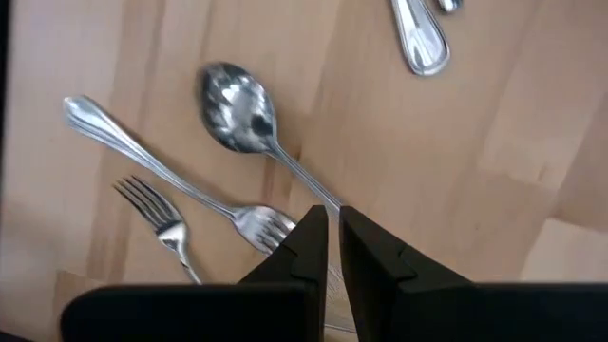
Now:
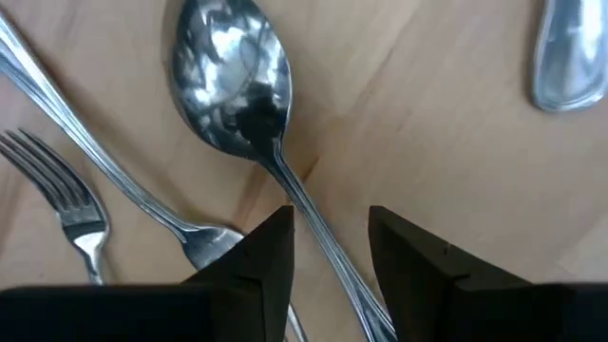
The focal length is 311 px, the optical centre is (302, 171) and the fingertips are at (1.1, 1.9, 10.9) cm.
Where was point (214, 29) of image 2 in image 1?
[222, 89]
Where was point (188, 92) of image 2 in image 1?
[219, 125]
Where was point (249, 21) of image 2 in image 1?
[241, 79]
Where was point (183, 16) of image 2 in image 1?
[206, 85]
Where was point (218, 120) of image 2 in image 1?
[237, 138]
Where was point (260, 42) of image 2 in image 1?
[250, 88]
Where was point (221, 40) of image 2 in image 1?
[228, 93]
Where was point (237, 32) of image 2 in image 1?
[236, 87]
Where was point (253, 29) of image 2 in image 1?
[244, 82]
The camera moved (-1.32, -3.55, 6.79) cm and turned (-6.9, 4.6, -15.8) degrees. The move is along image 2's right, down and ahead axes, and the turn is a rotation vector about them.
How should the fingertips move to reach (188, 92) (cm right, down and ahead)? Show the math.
In image 1: (219, 125)
Lens distortion: small
Without the rotation = (219, 125) rotated by (6.9, -4.6, 15.8) degrees = (211, 59)
Parallax in y = 59 - 92 = -33 px
Pixels from centre = 59 - 171 = -112 px
Depth = (focal length * move down - pixels from centre * move ahead) / parallax = (311 * (-3.55) - (-112) * 6.79) / (-33) = (-1104.05 - (-760.48)) / (-33) = -343.57 / (-33) = 10.4 cm
Right of the camera = (x - centre x) * depth / focal length = (188 - 302) * 10.4 / 311 = -3.8 cm
Down from the camera = (y - centre y) * depth / focal length = (92 - 171) * 10.4 / 311 = -2.6 cm
From the fingertips = (right, down, depth) - fingertips = (-3.8, -2.6, 10.4) - (1.1, 1.9, 10.9) = (-4.9, -4.5, -0.5) cm
Between the fingers? no
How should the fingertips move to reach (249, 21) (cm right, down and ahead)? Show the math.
In image 1: (241, 79)
Lens distortion: small
Without the rotation = (241, 79) rotated by (6.9, -4.6, 15.8) degrees = (246, 17)
Parallax in y = 17 - 21 = -4 px, too small to triangulate
Depth ≈ 9.7 cm
Right of the camera = (x - centre x) * depth / focal length = (249 - 302) * 9.7 / 311 = -1.7 cm
Down from the camera = (y - centre y) * depth / focal length = (21 - 171) * 9.7 / 311 = -4.7 cm
From the fingertips = (right, down, depth) - fingertips = (-1.7, -4.7, 9.7) - (1.1, 1.9, 10.9) = (-2.8, -6.6, -1.2) cm
Between the fingers? no
